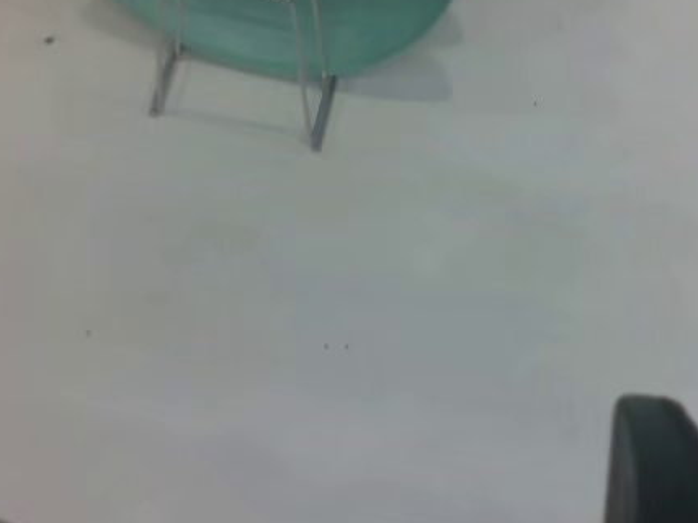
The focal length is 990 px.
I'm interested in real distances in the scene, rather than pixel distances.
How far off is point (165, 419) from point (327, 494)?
0.08 meters

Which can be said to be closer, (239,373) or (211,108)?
(239,373)

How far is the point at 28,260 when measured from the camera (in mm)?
467

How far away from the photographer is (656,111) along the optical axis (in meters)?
0.53

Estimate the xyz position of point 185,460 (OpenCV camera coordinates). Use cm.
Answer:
(-6.8, 8.3, 42.6)

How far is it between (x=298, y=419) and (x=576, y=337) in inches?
5.31

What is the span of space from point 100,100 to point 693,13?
1.102ft

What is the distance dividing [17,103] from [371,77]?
181 mm

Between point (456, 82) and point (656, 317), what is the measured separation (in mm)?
164

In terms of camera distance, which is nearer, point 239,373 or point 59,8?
point 239,373

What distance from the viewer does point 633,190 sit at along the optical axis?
505mm

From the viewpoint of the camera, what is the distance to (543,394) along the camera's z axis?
0.45 metres

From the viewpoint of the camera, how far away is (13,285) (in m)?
0.46

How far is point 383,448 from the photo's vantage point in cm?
43.3

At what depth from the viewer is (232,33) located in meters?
0.51

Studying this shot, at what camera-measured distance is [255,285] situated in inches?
18.39

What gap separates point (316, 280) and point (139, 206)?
93 millimetres

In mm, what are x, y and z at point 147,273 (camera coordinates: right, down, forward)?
(-93, 6, 467)

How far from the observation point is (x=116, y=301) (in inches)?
18.10

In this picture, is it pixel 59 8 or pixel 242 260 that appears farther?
pixel 59 8

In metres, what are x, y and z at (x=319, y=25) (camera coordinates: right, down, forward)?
(-0.015, -0.117, 0.487)
